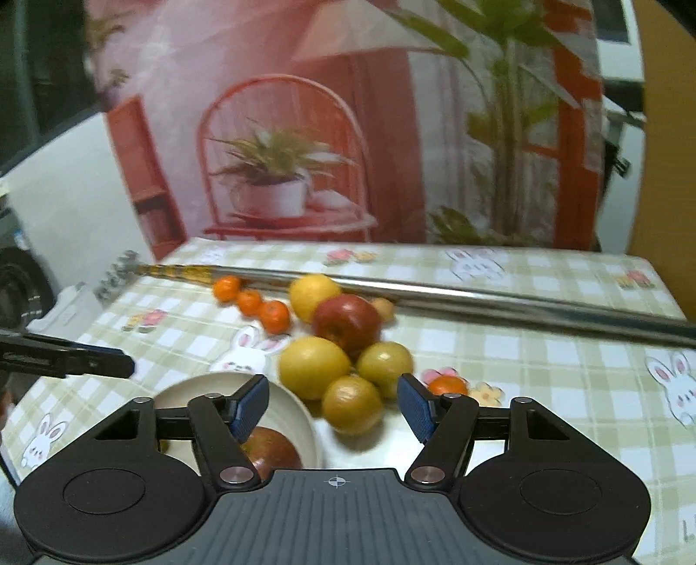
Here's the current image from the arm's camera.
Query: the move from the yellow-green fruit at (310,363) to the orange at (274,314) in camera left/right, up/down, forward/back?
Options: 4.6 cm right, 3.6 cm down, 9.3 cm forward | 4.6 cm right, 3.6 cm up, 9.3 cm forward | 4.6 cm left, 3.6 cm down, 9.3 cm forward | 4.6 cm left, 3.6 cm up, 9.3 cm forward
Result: 4.6 cm left, 3.6 cm up, 9.3 cm forward
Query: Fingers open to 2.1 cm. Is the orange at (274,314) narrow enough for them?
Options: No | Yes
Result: No
